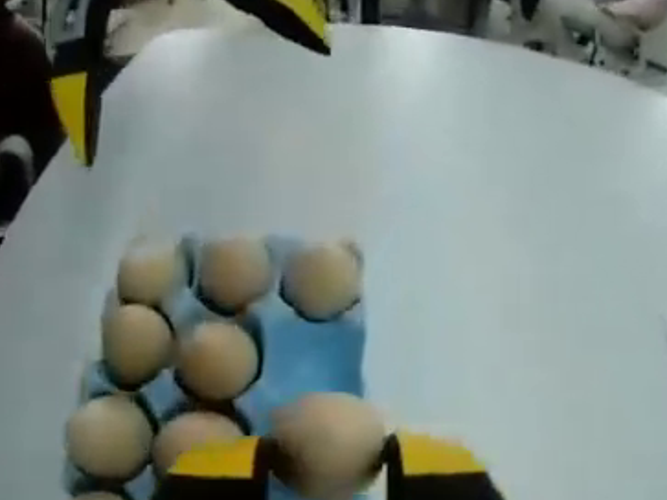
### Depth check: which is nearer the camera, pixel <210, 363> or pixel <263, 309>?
Pixel <210, 363>.

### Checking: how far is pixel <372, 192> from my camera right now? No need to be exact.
Estimated at 11 inches.

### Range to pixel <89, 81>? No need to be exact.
Somewhere near 6 inches.

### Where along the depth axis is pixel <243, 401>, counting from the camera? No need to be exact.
Maybe 6 inches.

